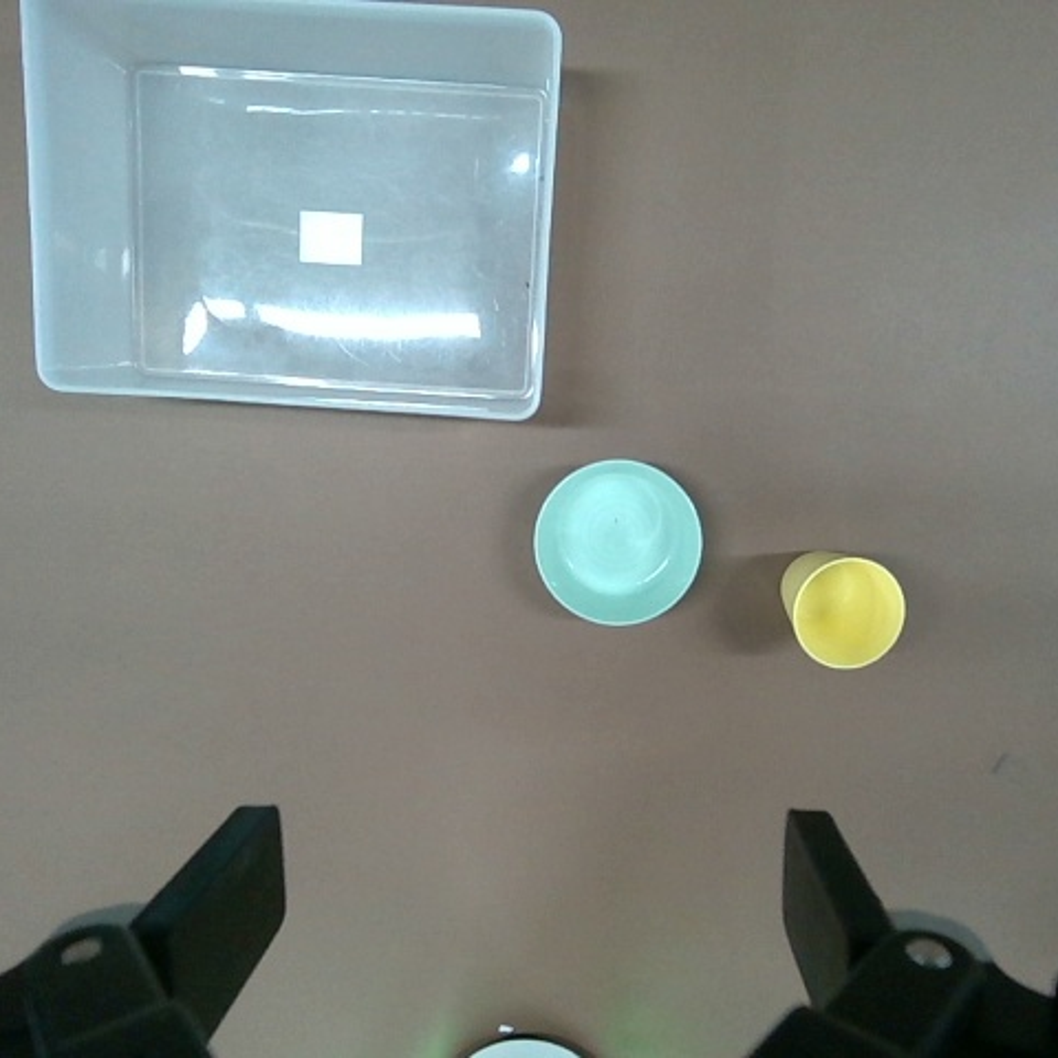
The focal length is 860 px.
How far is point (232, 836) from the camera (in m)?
0.136
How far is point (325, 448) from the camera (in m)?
0.642
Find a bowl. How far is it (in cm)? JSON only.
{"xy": [622, 543], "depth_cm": 65.5}
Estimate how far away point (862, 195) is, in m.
0.610
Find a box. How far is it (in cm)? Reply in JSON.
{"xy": [71, 265], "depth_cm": 55.8}
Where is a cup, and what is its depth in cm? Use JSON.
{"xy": [849, 611], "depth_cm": 62.6}
